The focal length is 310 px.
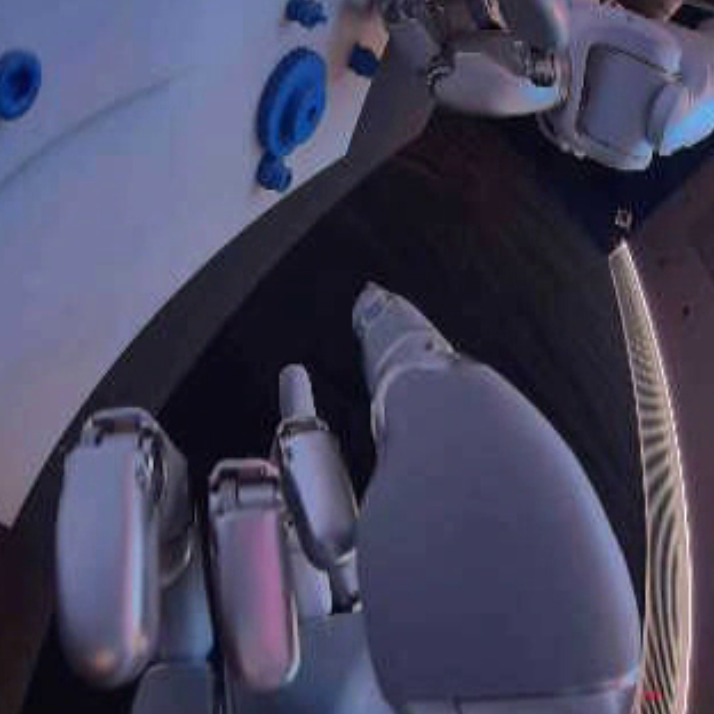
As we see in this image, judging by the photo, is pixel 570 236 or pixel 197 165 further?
pixel 570 236

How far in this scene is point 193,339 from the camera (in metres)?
0.254

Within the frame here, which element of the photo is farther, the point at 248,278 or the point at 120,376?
the point at 248,278

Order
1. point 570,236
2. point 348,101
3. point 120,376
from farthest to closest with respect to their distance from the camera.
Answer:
point 570,236
point 348,101
point 120,376

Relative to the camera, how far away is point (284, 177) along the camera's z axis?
20.8 cm

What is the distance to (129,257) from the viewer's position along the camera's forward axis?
13.1 centimetres

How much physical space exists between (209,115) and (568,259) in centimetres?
185.2

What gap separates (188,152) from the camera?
0.135 meters

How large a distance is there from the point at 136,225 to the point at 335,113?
20.0cm

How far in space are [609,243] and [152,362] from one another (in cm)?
264.1

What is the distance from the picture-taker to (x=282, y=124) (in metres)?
0.180

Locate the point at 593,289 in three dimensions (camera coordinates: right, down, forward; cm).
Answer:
(133.4, -37.2, 144.1)

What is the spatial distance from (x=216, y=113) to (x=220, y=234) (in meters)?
0.079

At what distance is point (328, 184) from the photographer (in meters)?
0.367

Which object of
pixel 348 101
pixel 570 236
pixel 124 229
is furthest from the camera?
pixel 570 236

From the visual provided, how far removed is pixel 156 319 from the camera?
189mm

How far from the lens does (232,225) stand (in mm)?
213

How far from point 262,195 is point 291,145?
4.7 centimetres

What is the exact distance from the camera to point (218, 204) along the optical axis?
0.184 m

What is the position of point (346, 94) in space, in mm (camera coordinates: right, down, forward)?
(-12, -196, 255)

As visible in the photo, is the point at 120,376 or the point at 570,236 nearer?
the point at 120,376

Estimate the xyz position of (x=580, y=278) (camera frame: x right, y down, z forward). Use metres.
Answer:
(1.211, -0.404, 1.422)

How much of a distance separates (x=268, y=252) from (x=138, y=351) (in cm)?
17.0
